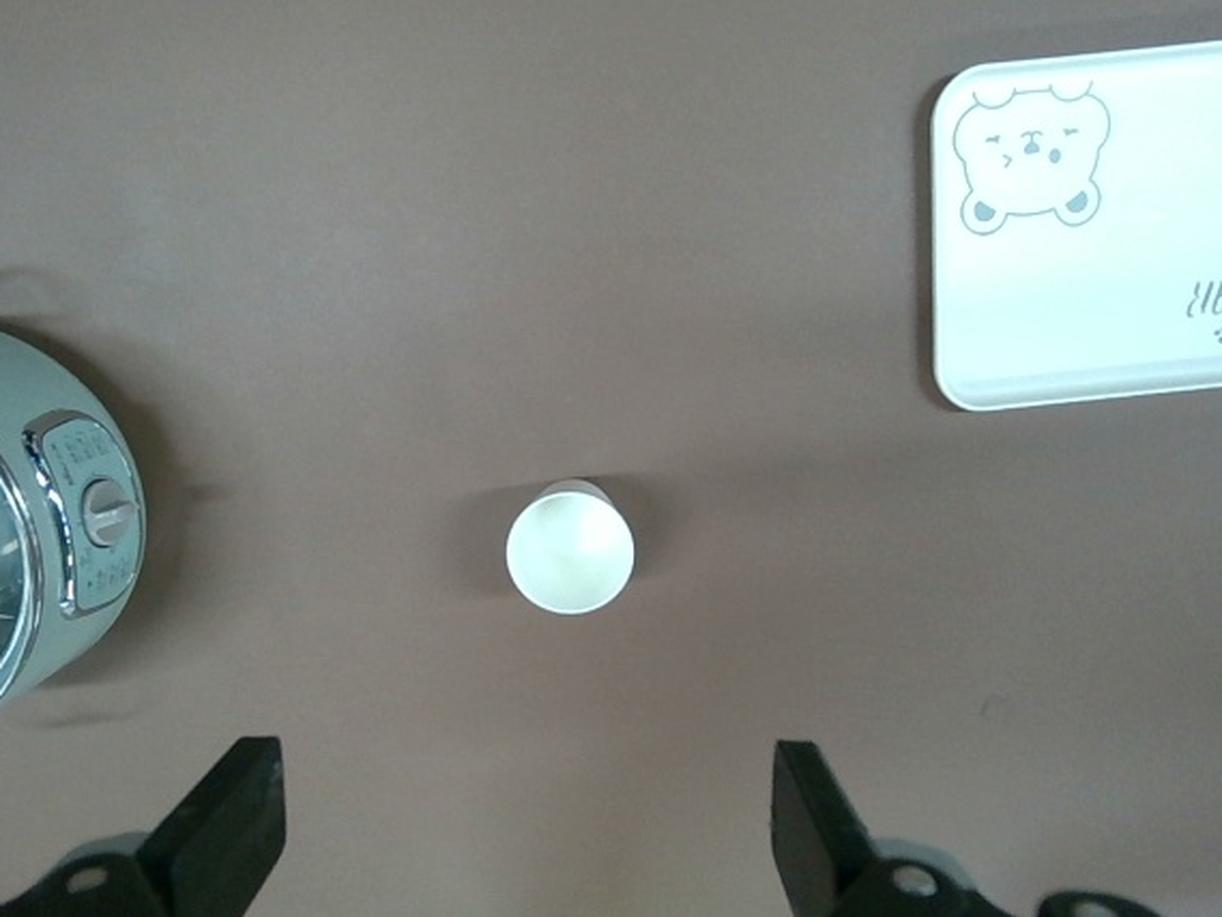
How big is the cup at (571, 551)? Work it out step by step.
True span: about 7.7 cm
Edges: (526, 597), (615, 507)
Span in pixels = sqrt((615 - 526)^2 + (597 - 507)^2) = 127 px
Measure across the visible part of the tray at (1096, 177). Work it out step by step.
True span: about 22.2 cm
Edges: (1094, 53), (1101, 397)
Span in pixels = sqrt((1101 - 1094)^2 + (397 - 53)^2) = 344 px
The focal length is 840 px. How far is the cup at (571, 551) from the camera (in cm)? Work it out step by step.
Distance = focal length * true span / span in pixels = 840 * 7.7 / 127 = 50.9 cm
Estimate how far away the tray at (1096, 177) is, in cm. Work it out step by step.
Distance = focal length * true span / span in pixels = 840 * 22.2 / 344 = 54.2 cm
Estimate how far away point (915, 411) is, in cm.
57.4
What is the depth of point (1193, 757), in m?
0.634
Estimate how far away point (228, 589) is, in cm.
59.0
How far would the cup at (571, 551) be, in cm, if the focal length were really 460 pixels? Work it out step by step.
Distance = focal length * true span / span in pixels = 460 * 7.7 / 127 = 27.9 cm
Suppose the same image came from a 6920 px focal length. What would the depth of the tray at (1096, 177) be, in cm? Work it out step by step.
Distance = focal length * true span / span in pixels = 6920 * 22.2 / 344 = 446.6 cm
